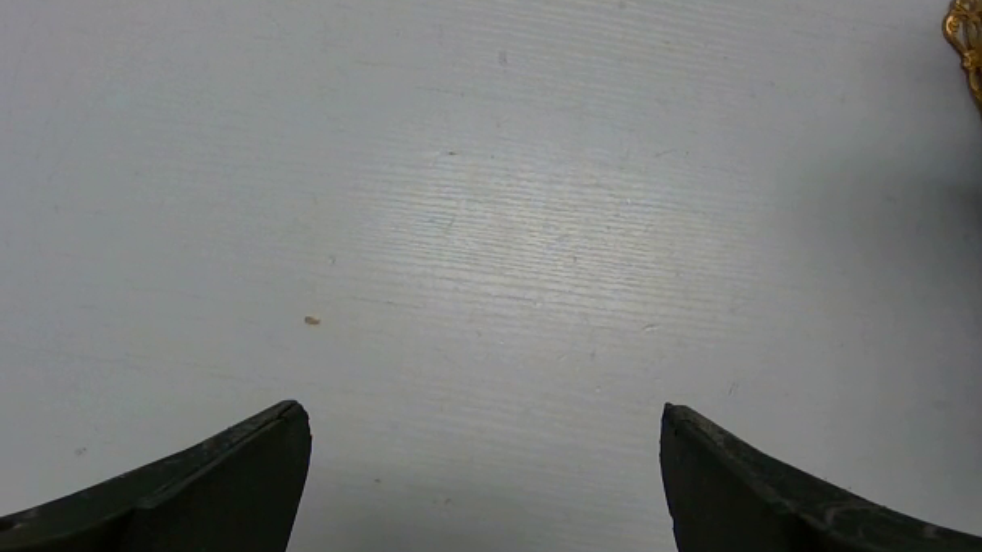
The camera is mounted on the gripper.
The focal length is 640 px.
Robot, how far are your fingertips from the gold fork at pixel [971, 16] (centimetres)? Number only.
33.1
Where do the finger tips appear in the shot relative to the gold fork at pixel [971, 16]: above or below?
below
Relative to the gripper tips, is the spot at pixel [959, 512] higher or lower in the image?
lower
